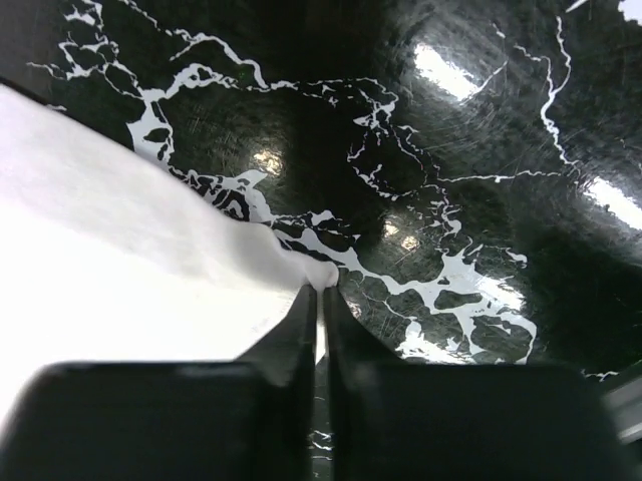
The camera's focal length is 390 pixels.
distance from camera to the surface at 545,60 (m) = 0.101
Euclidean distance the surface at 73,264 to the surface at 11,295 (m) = 0.038
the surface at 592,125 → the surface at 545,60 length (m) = 0.025
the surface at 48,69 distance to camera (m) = 0.109
